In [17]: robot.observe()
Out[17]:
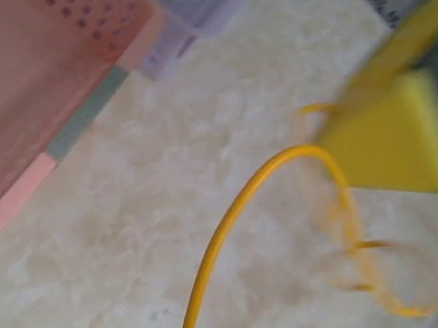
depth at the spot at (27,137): 0.362 m
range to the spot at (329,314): 0.420 m
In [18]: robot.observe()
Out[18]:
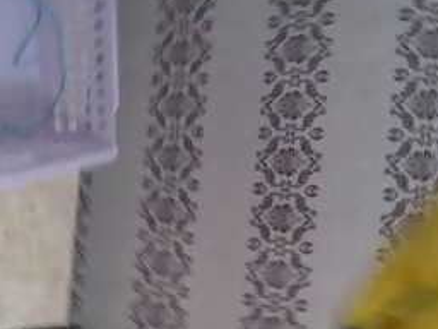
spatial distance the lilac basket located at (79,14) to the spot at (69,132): 0.105 m
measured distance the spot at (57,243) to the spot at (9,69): 0.185 m
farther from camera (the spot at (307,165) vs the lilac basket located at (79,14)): the spot at (307,165)
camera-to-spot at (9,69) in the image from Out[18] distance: 0.591 m
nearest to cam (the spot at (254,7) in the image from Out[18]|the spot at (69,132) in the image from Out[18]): the spot at (69,132) in the image from Out[18]
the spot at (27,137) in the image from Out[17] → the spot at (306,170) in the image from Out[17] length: 0.247 m
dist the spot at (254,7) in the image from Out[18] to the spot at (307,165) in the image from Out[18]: 0.184 m
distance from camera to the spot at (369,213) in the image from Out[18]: 0.693 m
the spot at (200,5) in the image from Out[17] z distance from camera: 0.494 m
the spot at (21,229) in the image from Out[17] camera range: 0.337 m
